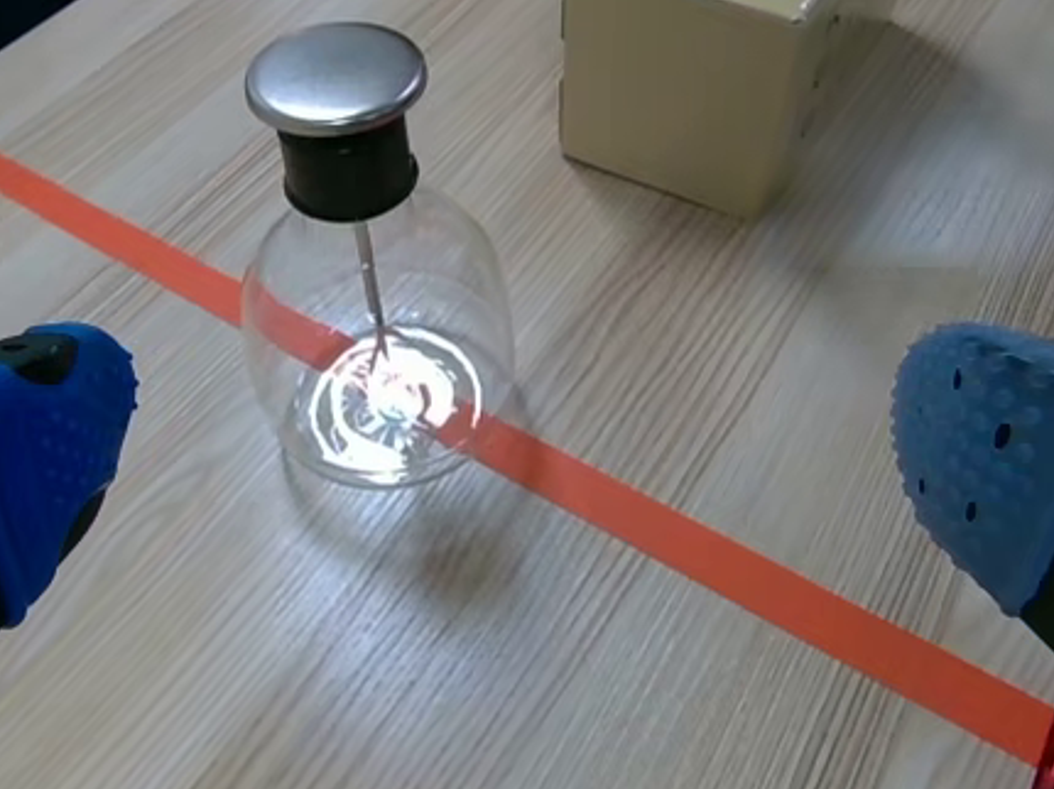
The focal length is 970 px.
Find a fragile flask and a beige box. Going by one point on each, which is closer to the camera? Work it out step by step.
Fragile flask: pixel (373, 295), depth ≈ 29.7 cm
Beige box: pixel (721, 1), depth ≈ 35.5 cm
Compare the depths: 29.7 < 35.5
Closer to the camera: fragile flask
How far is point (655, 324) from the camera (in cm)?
39.0
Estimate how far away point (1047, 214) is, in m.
0.407
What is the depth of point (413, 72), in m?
0.257
